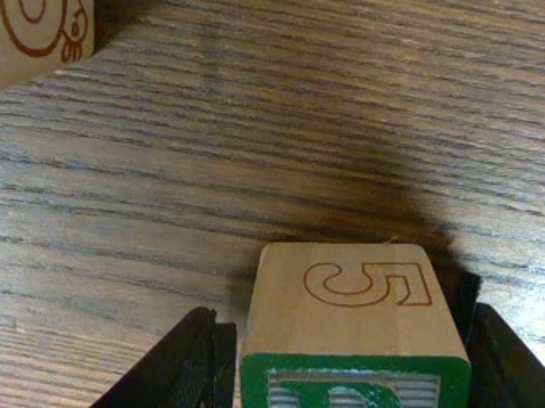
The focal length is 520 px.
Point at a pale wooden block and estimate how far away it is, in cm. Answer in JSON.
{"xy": [354, 364], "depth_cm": 6.9}
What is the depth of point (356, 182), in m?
0.09
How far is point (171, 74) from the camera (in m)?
0.09
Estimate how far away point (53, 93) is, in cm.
8.8
